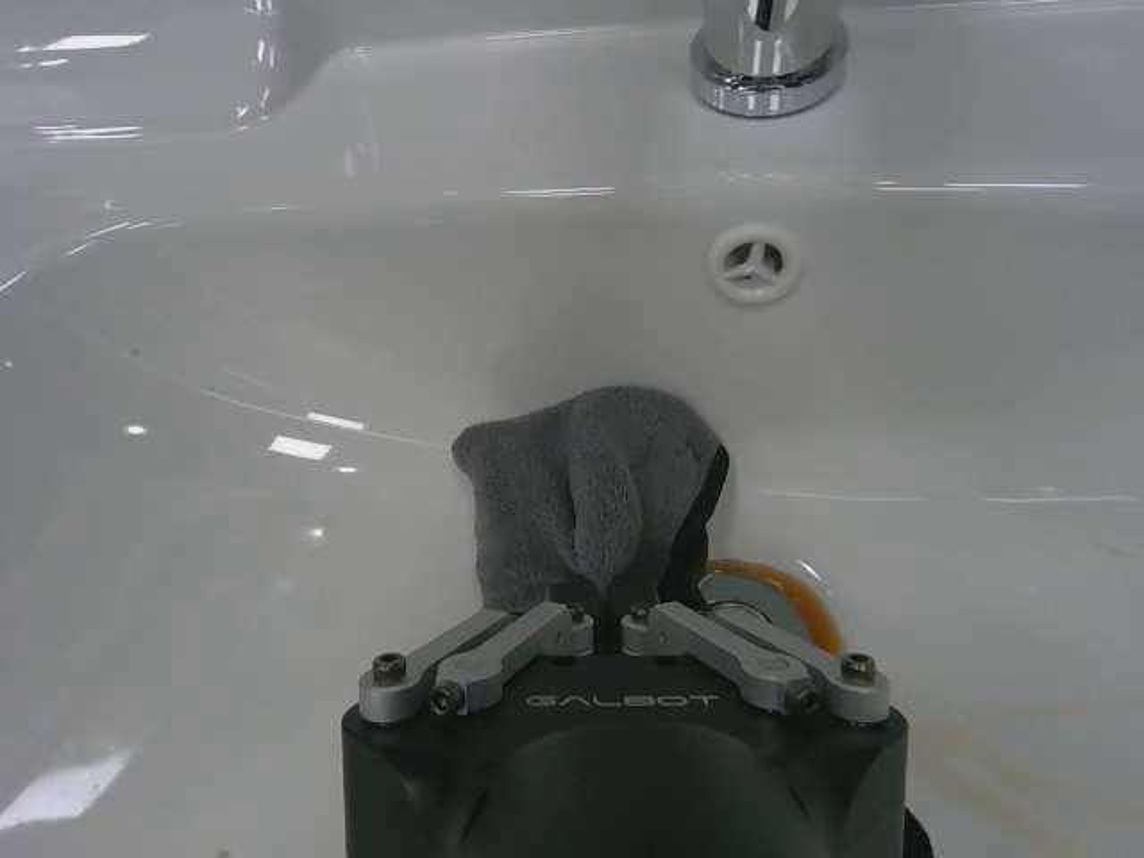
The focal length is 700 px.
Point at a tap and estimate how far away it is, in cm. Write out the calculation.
Location: (769, 45)
Edges: (690, 59), (842, 59)
Size in the image = 842 − 690 = 152 px
True size ≈ 4.8 cm
Depth = focal length × true size / size in the image = 700 × 4.8 / 152 = 22.1 cm
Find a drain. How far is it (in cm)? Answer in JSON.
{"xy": [769, 599], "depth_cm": 26.0}
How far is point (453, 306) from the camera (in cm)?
25.3
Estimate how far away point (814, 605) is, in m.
0.257
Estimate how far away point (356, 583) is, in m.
0.275
